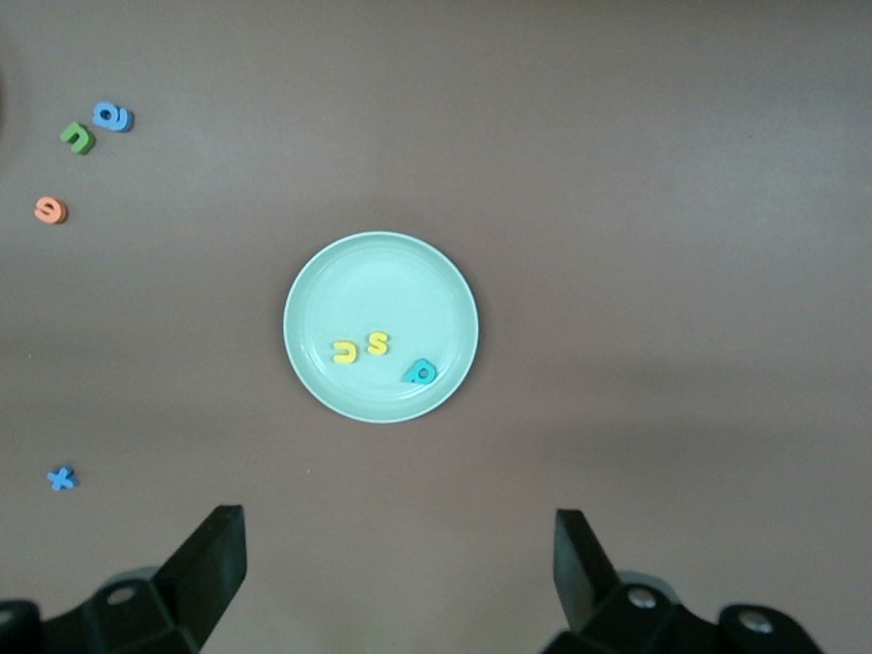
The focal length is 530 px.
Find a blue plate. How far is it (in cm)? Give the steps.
Location: (379, 303)
Edge pixels: (284, 327), (477, 327)
Size in the image = 477 - 284 = 193 px
Actual size ≈ 19.9 cm
Depth = focal length * actual size / size in the image = 530 * 19.9 / 193 = 54.6 cm
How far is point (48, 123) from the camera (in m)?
0.53
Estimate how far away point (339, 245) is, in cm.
52.6
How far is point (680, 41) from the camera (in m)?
0.51
